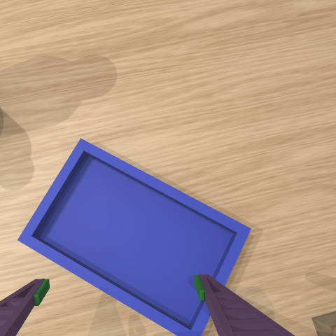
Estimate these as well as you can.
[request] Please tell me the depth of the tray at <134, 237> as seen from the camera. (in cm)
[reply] I'd estimate 24.6 cm.
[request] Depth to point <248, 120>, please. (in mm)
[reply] Around 276 mm.
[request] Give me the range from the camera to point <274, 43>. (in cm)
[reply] I'd estimate 29.4 cm.
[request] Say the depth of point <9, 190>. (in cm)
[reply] Roughly 25.2 cm.
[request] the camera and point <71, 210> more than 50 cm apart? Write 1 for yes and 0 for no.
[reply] 0
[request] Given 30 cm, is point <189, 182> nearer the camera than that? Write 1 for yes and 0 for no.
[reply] 1
